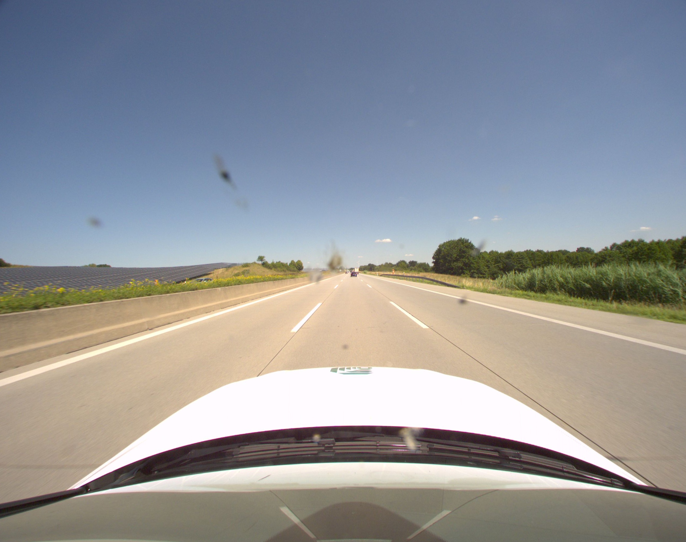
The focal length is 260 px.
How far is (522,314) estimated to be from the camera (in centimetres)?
849

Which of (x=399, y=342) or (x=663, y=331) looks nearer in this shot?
(x=399, y=342)

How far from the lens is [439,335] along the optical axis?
19.3 ft

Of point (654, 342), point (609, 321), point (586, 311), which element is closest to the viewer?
point (654, 342)

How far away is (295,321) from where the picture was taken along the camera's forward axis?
7.98 m

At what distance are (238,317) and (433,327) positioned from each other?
6.32 metres

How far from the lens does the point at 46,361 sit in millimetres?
4551

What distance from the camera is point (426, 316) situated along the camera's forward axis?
854 centimetres

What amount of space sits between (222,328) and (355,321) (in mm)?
3792

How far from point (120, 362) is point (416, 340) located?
5.56 m

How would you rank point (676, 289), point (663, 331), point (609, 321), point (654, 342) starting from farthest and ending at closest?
point (676, 289) > point (609, 321) > point (663, 331) > point (654, 342)

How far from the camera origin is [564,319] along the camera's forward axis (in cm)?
764

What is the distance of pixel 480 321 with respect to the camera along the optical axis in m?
7.36

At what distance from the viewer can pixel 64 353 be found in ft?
16.6

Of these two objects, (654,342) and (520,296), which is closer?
(654,342)

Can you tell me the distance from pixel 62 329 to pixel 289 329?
4.54m

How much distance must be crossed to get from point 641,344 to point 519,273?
18320 mm

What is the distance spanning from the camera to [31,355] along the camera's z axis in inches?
180

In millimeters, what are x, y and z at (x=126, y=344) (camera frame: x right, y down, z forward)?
(-4878, 1633, 5668)

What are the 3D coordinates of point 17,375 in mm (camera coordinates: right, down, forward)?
(-5069, 1604, 3935)

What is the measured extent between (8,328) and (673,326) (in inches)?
554

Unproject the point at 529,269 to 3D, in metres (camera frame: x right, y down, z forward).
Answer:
(14.33, 0.01, 20.25)

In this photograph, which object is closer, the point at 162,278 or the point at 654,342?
the point at 654,342
